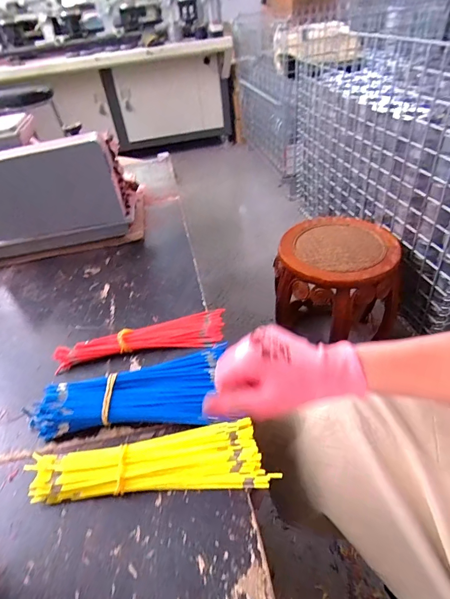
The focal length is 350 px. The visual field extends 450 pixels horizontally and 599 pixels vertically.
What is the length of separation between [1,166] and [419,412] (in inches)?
29.49

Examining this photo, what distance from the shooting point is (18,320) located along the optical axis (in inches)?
23.67

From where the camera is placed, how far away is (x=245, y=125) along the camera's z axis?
2.470m

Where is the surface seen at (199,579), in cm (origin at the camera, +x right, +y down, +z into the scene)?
(-2.2, 24.5, 30.9)

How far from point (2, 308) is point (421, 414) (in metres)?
0.663

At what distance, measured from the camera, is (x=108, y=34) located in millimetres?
2295

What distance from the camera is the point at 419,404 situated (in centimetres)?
37.5

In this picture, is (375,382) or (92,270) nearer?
(375,382)

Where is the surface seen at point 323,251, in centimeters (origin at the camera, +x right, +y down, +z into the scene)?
(26.8, -13.1, 95.8)

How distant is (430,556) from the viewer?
0.372 metres

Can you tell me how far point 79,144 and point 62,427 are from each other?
47.2 cm

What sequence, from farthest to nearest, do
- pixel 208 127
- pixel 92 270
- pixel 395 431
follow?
1. pixel 208 127
2. pixel 92 270
3. pixel 395 431

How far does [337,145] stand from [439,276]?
56.3cm

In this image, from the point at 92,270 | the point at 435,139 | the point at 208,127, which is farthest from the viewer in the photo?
the point at 208,127

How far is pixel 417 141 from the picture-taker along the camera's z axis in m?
0.813

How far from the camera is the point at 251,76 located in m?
2.092

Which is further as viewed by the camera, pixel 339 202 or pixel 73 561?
pixel 339 202

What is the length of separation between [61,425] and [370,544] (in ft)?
1.263

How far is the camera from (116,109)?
8.066ft

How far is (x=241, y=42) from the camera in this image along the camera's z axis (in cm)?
237.4

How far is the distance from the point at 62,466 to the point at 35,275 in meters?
0.431

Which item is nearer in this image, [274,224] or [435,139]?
[435,139]

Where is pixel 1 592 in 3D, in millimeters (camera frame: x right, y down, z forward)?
(-201, 264, 319)
